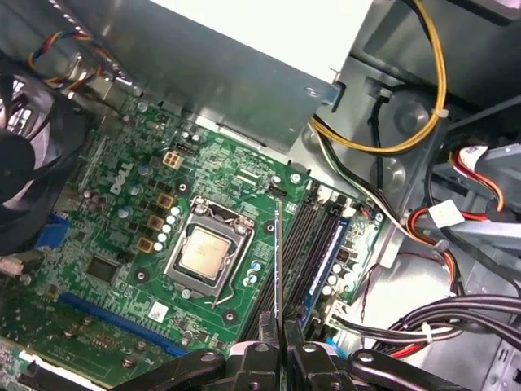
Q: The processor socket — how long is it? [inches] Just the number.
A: 3
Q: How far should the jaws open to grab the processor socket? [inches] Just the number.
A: 2
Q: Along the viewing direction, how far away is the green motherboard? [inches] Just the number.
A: 10
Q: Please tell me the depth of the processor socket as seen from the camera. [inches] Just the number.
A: 10
